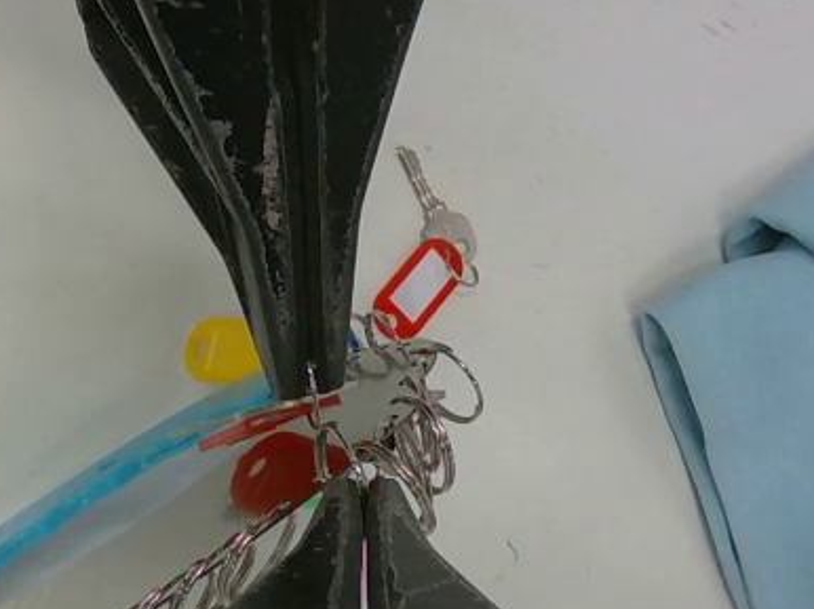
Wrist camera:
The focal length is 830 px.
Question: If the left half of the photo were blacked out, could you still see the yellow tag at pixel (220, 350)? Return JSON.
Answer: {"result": "no"}

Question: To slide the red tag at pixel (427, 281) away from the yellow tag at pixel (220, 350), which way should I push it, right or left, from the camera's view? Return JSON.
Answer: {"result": "right"}

